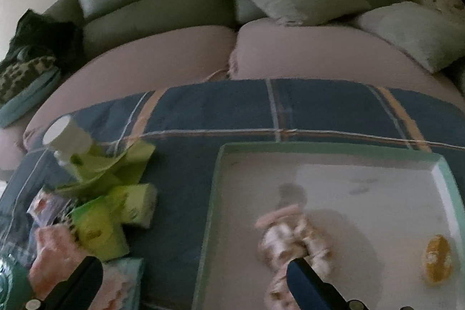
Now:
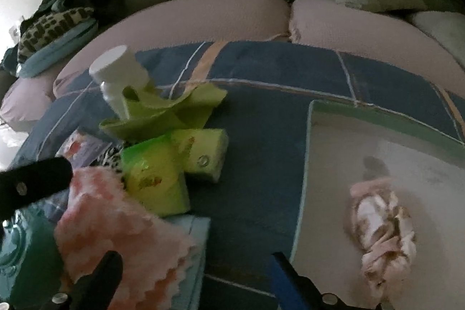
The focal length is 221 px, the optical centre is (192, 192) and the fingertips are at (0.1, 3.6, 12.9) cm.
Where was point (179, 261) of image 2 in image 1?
[117, 294]
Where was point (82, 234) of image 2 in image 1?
[46, 278]
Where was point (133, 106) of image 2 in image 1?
[80, 169]
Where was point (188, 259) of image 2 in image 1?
[124, 292]
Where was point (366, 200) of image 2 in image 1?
[272, 229]
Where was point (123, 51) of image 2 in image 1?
[67, 123]
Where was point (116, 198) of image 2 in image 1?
[69, 249]
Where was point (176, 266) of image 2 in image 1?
[115, 298]
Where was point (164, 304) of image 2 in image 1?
out of view
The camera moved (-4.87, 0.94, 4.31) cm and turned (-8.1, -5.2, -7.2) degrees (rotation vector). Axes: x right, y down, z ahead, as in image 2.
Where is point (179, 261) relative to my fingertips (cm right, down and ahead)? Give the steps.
In image 1: (117, 294)
Lens distortion: too large to triangulate
Estimated depth: about 13.9 cm
Right of the camera: about -0.8 cm
Down from the camera: about 4.5 cm
Offset = (right, down, depth) - fingertips = (-0.8, 4.5, 13.9) - (0.1, 3.6, 12.9) = (-0.9, 0.9, 1.0) cm
Between the fingers? maybe
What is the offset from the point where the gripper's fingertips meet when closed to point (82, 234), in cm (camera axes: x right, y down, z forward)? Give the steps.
In image 1: (46, 278)
Lens distortion: too large to triangulate
Estimated depth: about 12.8 cm
Right of the camera: about -7.1 cm
Down from the camera: about 2.7 cm
Offset = (right, down, depth) - fingertips = (-7.1, 2.7, 12.8) - (0.1, 3.6, 12.9) = (-7.2, -0.9, -0.1) cm
Between the fingers? no
